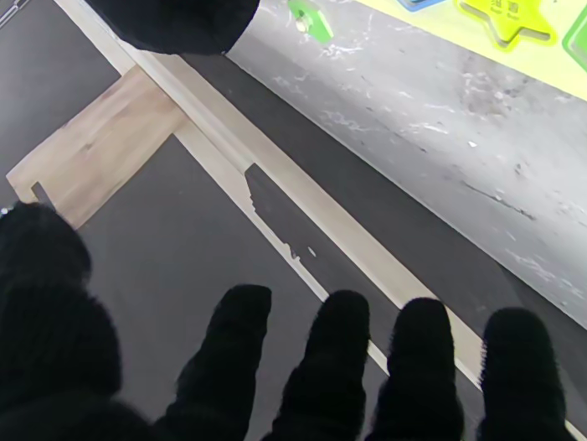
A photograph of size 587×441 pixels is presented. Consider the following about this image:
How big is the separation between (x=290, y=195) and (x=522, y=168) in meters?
0.34

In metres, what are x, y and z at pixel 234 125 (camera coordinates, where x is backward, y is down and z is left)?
(-0.687, -0.143, 0.090)

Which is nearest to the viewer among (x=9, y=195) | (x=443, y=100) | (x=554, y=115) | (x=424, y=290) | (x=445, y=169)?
(x=554, y=115)

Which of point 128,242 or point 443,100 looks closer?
point 443,100

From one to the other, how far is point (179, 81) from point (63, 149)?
24.3 centimetres

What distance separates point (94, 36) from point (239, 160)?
0.43m

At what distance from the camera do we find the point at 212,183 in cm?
66.7

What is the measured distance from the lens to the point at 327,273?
0.58 metres

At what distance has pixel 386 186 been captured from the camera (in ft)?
1.92

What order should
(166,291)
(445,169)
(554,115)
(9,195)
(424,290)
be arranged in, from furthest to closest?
(9,195) > (166,291) > (424,290) > (445,169) > (554,115)

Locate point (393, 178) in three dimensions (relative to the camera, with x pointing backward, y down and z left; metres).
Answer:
(-0.569, -0.050, -0.117)

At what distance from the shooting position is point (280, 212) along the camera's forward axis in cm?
62.1

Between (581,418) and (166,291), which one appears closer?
(581,418)

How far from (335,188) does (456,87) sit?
31.3cm

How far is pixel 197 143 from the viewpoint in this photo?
2.289 feet

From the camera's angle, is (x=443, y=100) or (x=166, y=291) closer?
(x=443, y=100)

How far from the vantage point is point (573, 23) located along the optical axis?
0.626 feet

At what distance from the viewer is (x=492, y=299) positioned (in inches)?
20.13

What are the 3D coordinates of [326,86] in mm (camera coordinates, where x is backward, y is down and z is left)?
(-489, -139, -33)

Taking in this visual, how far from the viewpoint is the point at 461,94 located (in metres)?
0.30

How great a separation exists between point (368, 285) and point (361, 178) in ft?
0.45

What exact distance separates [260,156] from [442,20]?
42.9 centimetres

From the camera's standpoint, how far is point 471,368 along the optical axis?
49.7 centimetres
